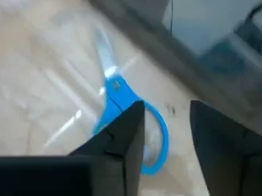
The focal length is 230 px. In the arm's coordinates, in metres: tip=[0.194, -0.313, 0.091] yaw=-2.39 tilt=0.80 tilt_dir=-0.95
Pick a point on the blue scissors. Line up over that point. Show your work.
Blue scissors: pixel (118, 91)
Going straight down, the gripper lands at: (143, 135)
Error right in the image ≈ -0.022 m
Error up in the image ≈ 0.035 m
Image right, in the arm's axes = (cos(yaw), sin(yaw)) = (cos(-2.39), sin(-2.39)) = (-0.731, -0.683)
Image up, in the arm's axes = (-sin(yaw), cos(yaw)) = (0.683, -0.731)
Move = error right × image right + error up × image up = -0.022 × (-0.731, -0.683) + 0.035 × (0.683, -0.731) = (0.040, -0.011) m
Target = tip + move = (0.194, -0.313) + (0.040, -0.011) = (0.234, -0.324) m
Distance to move = √(0.040² + (-0.011)²) = 0.041 m
Lined up to begin with (within 0.02 m)? 0.041 ≥ 0.02, so no
